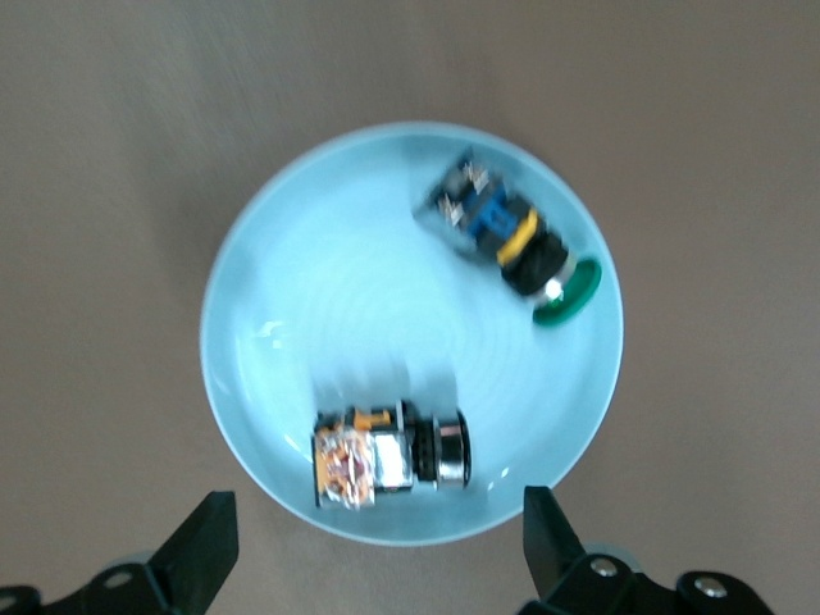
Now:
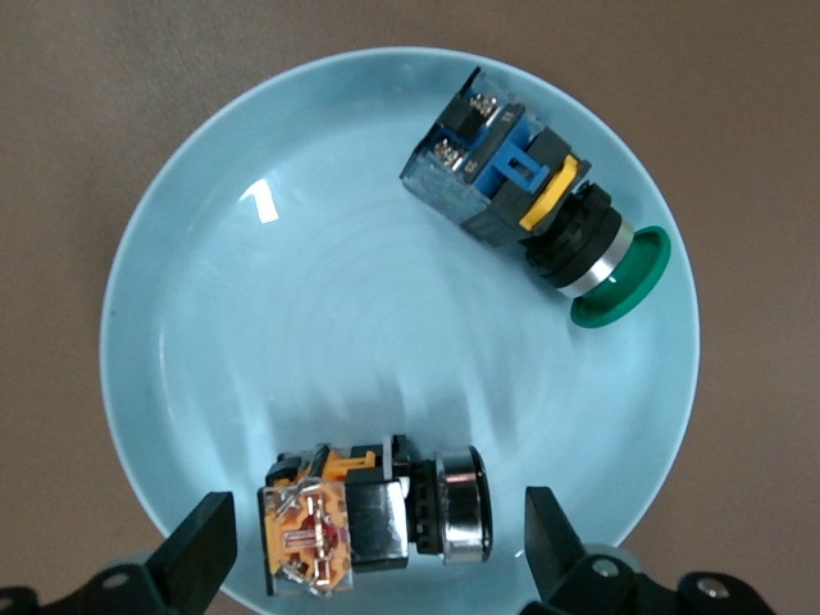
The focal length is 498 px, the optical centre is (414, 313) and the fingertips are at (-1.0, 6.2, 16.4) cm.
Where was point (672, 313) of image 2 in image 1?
[604, 318]
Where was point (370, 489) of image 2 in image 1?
[387, 438]
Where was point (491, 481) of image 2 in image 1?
[471, 434]
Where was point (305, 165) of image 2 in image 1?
[345, 205]
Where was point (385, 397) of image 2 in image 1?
[396, 372]
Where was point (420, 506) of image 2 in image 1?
[422, 449]
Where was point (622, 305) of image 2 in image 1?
[567, 312]
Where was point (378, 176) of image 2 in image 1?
[397, 212]
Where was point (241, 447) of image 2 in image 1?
[291, 406]
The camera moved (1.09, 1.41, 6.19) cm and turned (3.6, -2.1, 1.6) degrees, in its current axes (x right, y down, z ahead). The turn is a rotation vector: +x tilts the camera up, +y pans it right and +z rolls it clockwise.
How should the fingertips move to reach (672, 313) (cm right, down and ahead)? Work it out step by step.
Match in image 1: (604, 318)
Lens distortion: small
Without the rotation = (604, 318) rotated by (-3.6, 2.1, -1.6) degrees = (626, 344)
Disparity in x = 626 − 672 = -46 px
Pixels from centre = 626 − 414 = 212 px
Depth = (focal length × move right − pixels from centre × move ahead) / disparity = (498 × 1.09 − 212 × 6.19) / (-46) = (542.82 − 1312.28) / (-46) = -769.46 / (-46) = 16.7 cm
Right of the camera = (x − centre x) × depth / focal length = (672 − 414) × 16.7 / 498 = 8.7 cm
Down from the camera = (y − centre y) × depth / focal length = (313 − 313) × 16.7 / 498 = 0.0 cm
From the fingertips = (right, down, depth) − fingertips = (8.7, 0.0, 16.7) − (-1.0, 6.2, 16.4) = (9.7, -6.2, 0.3) cm
Between the fingers? no
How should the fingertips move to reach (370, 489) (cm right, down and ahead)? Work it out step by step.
Match in image 1: (387, 438)
Lens distortion: small
Without the rotation = (387, 438) rotated by (-3.6, 2.1, -1.6) degrees = (409, 472)
Disparity in x = 409 − 370 = 39 px
Pixels from centre = 409 − 414 = -5 px
Depth = (focal length × move right − pixels from centre × move ahead) / disparity = (498 × 1.09 − (-5) × 6.19) / 39 = (542.82 − (-30.95)) / 39 = 573.77 / 39 = 14.7 cm
Right of the camera = (x − centre x) × depth / focal length = (370 − 414) × 14.7 / 498 = -1.3 cm
Down from the camera = (y − centre y) × depth / focal length = (489 − 313) × 14.7 / 498 = 5.2 cm
From the fingertips = (right, down, depth) − fingertips = (-1.3, 5.2, 14.7) − (-1.0, 6.2, 16.4) = (-0.3, -1.0, -1.7) cm
Between the fingers? maybe
